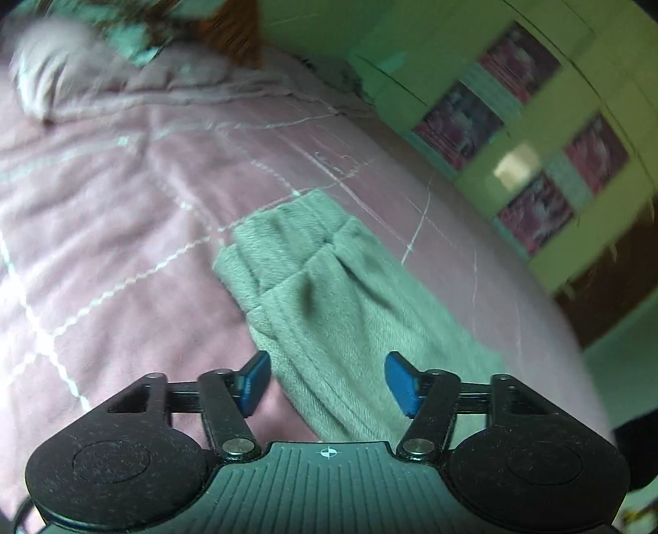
camera range to point (542,267) - 1.9 m
depth reading for point (533,208) - 1.7 m
camera-to-point (388,54) distance - 1.6 m
farthest of point (272,180) and point (423,139) - Point (423,139)
point (139,227) depth estimate - 0.2 m
